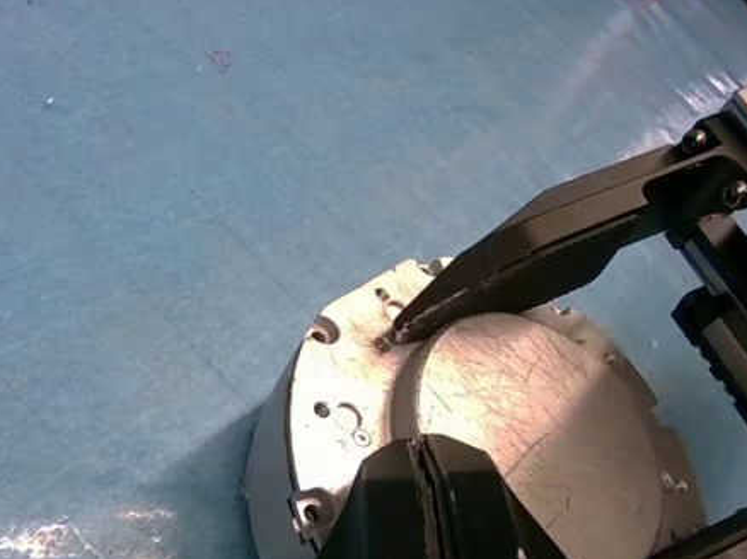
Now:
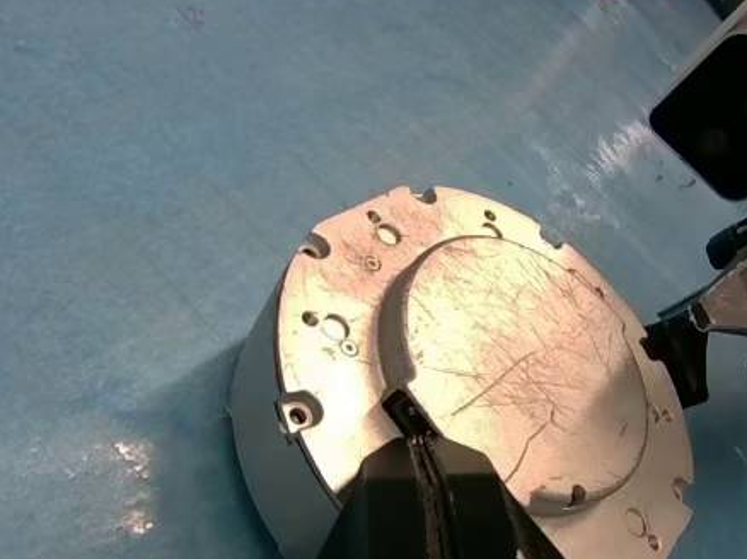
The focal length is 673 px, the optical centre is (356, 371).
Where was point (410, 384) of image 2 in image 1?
hidden
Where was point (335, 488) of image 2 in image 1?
out of view
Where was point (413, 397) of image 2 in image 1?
hidden
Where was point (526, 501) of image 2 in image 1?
out of view
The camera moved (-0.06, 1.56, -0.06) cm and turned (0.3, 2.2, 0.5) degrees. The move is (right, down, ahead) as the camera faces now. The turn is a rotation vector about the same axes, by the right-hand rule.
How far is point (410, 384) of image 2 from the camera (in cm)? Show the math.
Same point in image 1: hidden, so can't triangulate
Depth by eye ~ 10.8 cm
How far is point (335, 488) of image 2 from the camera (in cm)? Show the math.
Same point in image 1: out of view, so can't triangulate
Depth by eye ~ 9.8 cm
